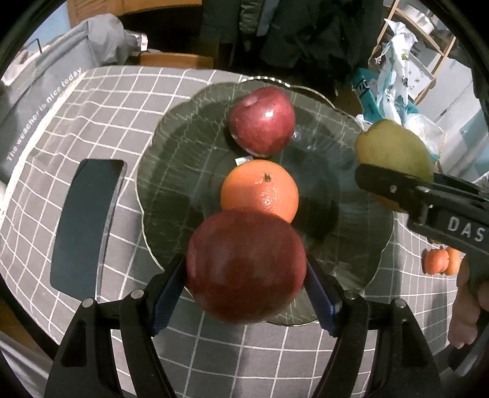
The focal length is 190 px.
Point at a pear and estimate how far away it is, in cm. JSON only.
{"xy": [394, 153], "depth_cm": 9.2}
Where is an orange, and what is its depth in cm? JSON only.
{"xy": [260, 191], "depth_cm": 13.4}
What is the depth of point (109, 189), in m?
0.162
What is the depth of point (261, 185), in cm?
13.5
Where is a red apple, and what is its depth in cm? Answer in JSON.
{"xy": [262, 121], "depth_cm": 15.2}
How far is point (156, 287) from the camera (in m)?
0.076
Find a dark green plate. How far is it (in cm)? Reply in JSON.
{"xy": [171, 171], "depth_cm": 16.9}
